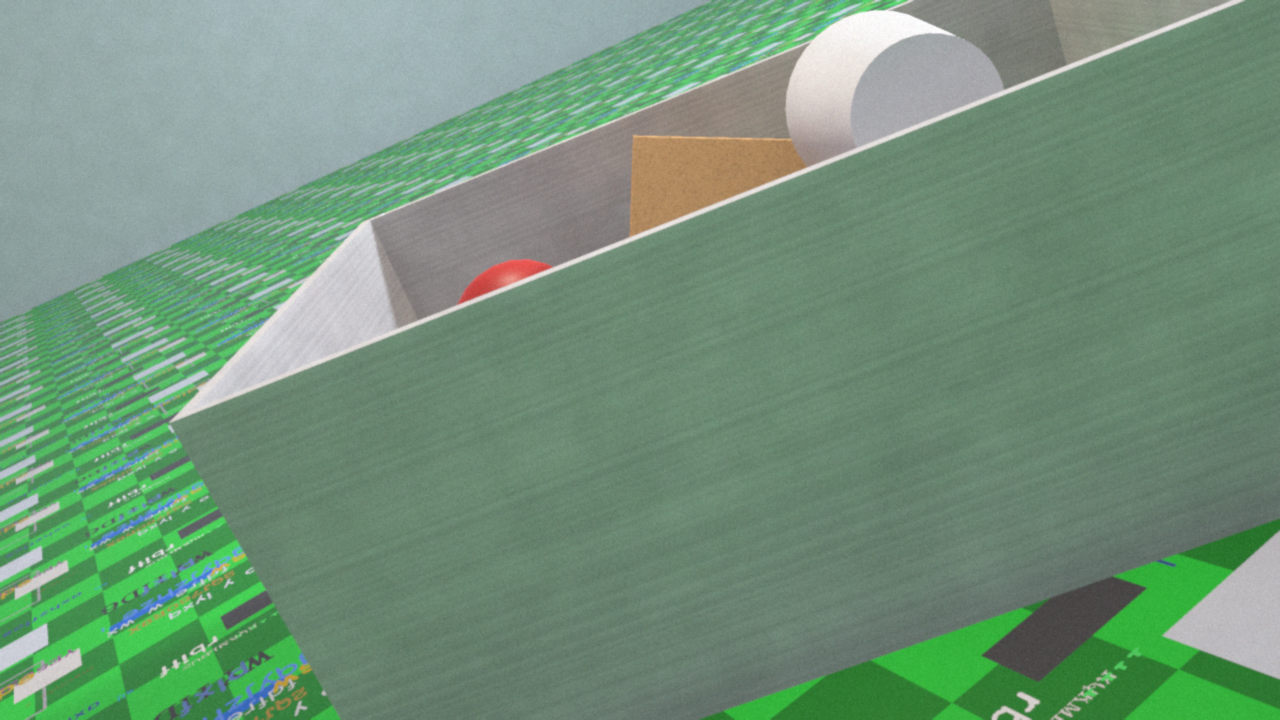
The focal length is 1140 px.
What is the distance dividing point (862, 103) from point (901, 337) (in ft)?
0.286

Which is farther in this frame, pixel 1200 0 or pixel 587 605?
pixel 1200 0

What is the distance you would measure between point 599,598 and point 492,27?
11.706 ft

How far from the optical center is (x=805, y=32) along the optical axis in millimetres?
2142

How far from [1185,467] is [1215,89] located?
12.3 cm

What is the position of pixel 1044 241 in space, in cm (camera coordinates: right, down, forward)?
(12.4, -3.6, 35.0)

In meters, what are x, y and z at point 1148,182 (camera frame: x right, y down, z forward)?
(0.154, -0.054, 0.345)

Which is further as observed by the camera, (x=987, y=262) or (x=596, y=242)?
(x=596, y=242)

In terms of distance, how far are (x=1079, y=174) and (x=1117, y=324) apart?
51mm

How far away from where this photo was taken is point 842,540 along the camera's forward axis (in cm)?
38.2

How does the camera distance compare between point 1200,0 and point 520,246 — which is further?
point 520,246

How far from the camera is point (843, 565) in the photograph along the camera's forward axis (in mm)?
385

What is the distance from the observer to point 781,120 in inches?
24.69

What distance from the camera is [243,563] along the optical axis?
2.361 feet

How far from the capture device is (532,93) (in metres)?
3.339

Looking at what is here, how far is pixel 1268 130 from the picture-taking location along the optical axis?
1.117 ft

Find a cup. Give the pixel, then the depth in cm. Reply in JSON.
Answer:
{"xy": [879, 82], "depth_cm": 38.9}

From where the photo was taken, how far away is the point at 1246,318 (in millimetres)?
360
